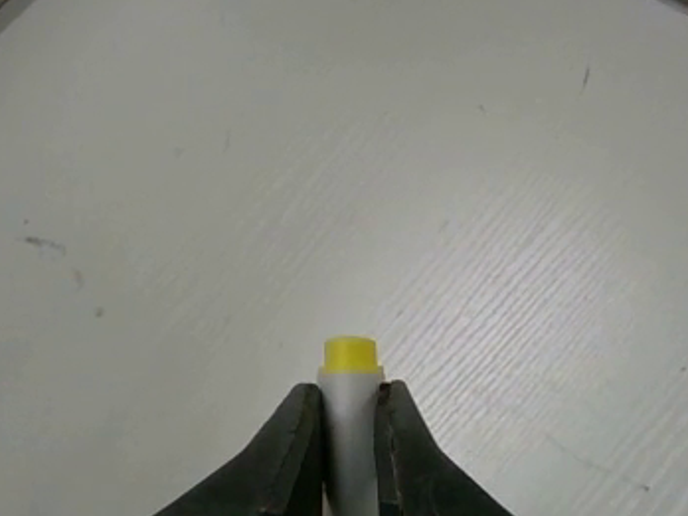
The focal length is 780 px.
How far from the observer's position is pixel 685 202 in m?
0.304

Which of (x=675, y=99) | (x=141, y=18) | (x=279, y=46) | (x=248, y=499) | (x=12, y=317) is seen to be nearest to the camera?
(x=248, y=499)

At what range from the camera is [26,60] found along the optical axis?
0.416 meters

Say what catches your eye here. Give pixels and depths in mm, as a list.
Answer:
- yellow-tipped pen (346, 471): 144 mm

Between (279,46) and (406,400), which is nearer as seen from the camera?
(406,400)

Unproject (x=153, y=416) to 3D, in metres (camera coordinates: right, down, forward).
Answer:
(-0.078, 0.065, 0.320)

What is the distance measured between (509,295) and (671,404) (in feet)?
0.237

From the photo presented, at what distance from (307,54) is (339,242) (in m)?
0.101

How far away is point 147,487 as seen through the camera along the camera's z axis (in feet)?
1.010

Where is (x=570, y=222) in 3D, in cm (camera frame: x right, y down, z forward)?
(9.1, -1.4, 31.2)

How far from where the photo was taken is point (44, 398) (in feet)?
1.098

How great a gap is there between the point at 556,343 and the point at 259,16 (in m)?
0.217

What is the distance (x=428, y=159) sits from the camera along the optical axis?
1.110 ft

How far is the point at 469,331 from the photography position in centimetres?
30.3

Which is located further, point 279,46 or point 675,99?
point 279,46

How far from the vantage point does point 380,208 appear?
1.095 ft

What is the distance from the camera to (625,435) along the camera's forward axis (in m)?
0.273

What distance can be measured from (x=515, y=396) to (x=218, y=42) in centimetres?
22.6
